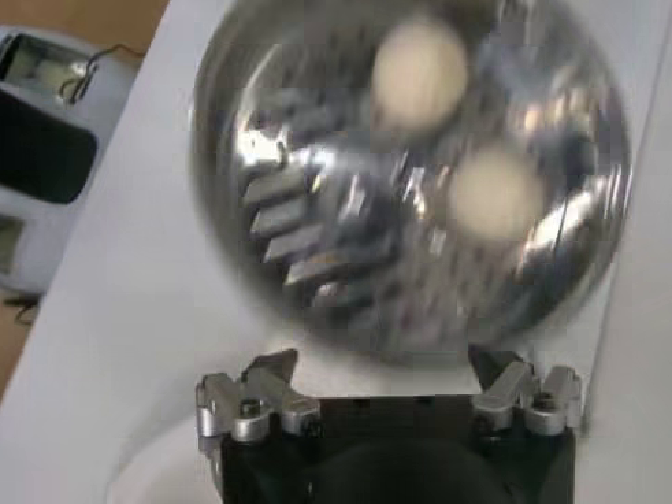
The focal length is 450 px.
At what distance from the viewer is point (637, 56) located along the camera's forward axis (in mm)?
564

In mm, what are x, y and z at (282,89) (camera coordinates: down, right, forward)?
(-124, -40, 350)

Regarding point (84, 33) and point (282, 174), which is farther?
point (84, 33)

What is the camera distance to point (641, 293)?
50.9 cm

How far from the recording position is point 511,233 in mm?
333

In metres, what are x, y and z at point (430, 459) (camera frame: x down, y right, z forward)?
(0.061, 0.028, 0.129)

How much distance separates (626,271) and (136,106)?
0.590 meters

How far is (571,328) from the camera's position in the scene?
501mm

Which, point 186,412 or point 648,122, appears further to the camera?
point 648,122

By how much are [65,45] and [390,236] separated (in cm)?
106.2

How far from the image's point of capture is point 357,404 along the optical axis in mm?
167

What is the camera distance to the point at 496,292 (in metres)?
0.331

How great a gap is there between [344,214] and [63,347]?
1.076 ft

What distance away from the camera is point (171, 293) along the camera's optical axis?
48.4cm

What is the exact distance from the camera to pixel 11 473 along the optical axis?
1.484 feet

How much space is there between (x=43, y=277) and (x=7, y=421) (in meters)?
0.595

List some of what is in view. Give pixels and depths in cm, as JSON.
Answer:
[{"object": "steamer", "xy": [303, 207], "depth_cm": 35.0}]

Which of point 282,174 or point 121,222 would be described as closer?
point 282,174
